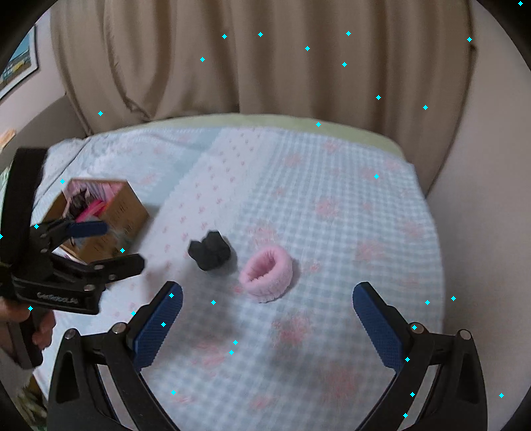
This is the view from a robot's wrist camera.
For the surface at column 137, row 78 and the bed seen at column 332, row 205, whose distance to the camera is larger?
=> surface at column 137, row 78
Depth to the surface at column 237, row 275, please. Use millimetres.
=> 262
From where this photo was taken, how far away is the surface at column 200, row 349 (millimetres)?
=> 203
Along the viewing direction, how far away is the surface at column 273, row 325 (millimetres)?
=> 218
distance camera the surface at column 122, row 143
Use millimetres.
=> 594
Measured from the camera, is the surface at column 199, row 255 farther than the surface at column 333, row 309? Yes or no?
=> yes
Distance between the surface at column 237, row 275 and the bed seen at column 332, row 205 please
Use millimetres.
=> 184
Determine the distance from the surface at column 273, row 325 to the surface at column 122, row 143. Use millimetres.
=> 803
